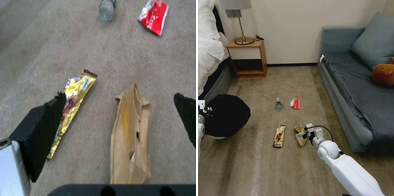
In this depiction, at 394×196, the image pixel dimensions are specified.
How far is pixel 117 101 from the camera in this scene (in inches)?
12.33

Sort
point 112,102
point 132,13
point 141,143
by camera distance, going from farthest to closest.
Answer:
point 132,13
point 112,102
point 141,143

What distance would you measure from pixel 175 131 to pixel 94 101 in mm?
213

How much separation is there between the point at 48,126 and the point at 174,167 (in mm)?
281

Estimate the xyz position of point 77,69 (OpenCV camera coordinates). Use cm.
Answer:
(-6.6, -6.9, 43.5)

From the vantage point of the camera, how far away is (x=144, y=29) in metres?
0.486

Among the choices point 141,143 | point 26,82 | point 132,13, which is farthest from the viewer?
point 132,13

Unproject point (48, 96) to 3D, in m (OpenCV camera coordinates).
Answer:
(-0.142, -0.003, 0.400)

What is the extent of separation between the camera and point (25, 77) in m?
0.448

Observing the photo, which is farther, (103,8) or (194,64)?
(103,8)

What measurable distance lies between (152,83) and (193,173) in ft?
0.635

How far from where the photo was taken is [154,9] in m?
0.500

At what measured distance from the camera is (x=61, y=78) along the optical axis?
1.402ft

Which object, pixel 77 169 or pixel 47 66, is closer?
pixel 77 169

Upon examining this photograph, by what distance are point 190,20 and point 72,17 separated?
0.477 meters

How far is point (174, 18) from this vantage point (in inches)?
19.50

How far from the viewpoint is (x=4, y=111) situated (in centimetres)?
39.6

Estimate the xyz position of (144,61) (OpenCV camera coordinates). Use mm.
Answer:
(150, -88, 414)

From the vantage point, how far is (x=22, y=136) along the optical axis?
0.241 ft

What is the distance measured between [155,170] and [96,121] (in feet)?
0.528

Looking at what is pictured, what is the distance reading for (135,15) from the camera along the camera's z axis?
534 millimetres

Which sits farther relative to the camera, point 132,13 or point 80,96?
point 132,13

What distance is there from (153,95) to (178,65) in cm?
12.5
